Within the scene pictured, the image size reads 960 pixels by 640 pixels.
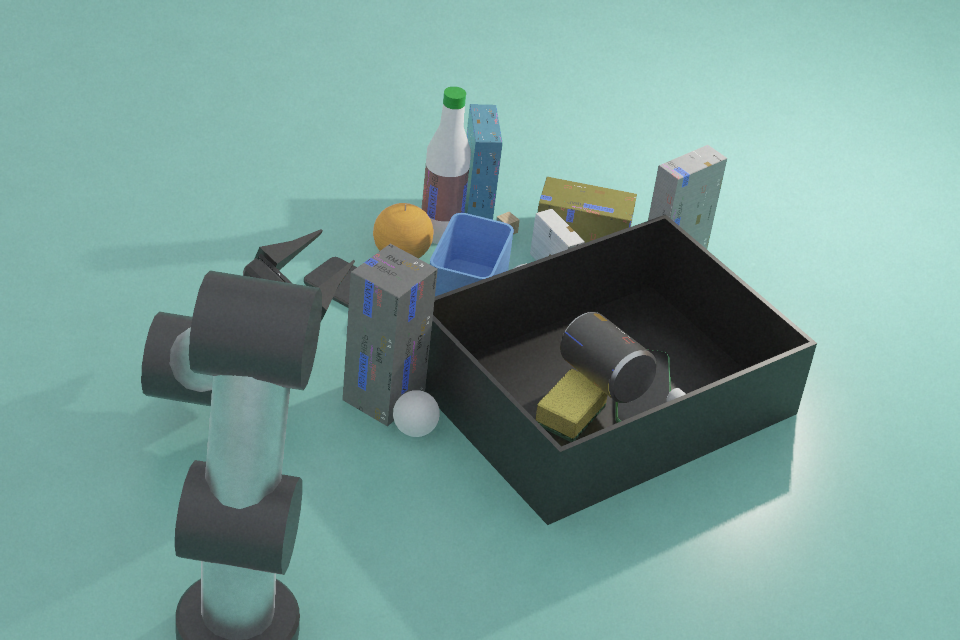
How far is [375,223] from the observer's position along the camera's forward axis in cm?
247.4

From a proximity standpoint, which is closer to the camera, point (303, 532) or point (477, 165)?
point (303, 532)

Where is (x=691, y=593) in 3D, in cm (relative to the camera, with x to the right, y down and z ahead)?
(24.1, 31.2, 208.0)

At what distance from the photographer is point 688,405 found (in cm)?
216.8

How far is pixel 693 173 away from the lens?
7.970ft

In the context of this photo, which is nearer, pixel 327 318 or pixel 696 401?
pixel 696 401

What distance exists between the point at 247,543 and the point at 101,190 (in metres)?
0.90

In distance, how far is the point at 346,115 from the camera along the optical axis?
276.3 cm

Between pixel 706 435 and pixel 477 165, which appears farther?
pixel 477 165

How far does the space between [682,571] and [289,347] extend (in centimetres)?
62.2

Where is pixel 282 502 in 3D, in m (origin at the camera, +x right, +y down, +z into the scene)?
(-0.196, 0.182, 1.812)

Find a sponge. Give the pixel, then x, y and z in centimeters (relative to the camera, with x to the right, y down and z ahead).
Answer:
(570, 406), at (11.2, 10.7, 224.8)

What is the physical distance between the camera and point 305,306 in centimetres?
173.3

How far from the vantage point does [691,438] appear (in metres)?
2.22

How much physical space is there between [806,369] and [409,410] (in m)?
0.50

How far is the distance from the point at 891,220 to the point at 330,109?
85.7 centimetres

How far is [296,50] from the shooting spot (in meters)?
2.89

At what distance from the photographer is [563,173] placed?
2700 mm
